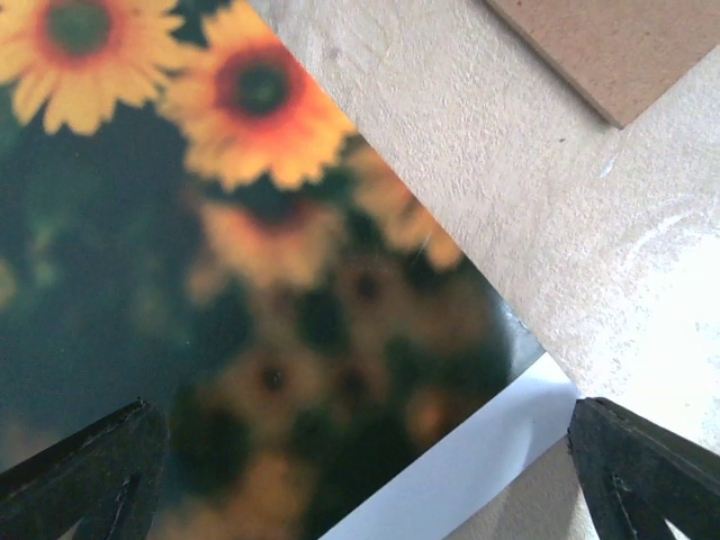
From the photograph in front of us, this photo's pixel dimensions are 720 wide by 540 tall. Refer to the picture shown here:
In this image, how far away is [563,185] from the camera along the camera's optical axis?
98 millimetres

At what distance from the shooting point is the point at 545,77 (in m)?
0.099

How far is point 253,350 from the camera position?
3.92 inches

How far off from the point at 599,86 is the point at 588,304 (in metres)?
0.049

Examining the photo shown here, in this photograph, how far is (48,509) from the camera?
0.202ft

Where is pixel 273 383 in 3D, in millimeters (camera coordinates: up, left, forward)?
(-25, 20, 99)

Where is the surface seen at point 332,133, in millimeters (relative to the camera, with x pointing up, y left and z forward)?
(32, 7, 102)

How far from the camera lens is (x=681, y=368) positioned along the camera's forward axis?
0.309 ft

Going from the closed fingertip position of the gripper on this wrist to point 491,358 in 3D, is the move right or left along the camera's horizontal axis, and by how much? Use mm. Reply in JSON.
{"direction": "right", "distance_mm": 27}

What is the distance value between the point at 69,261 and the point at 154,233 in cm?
2.2

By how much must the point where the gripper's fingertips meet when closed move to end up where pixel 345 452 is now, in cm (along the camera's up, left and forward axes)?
(-0.6, 0.5, 0.2)

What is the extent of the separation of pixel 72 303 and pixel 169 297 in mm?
24

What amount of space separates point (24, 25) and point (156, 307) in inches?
3.09

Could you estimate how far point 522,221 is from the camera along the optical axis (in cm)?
9.8

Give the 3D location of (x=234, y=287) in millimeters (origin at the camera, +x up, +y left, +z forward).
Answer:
(-4, 29, 101)

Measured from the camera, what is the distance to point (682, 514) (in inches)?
2.42

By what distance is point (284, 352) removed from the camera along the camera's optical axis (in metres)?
0.099

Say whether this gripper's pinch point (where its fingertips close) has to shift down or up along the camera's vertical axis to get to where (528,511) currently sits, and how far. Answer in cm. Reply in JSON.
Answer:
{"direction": "down", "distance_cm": 1.8}

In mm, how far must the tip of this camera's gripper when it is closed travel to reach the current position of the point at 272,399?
22

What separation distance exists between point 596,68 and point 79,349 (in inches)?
5.30

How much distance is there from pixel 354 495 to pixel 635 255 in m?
0.081

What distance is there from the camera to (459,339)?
0.318ft
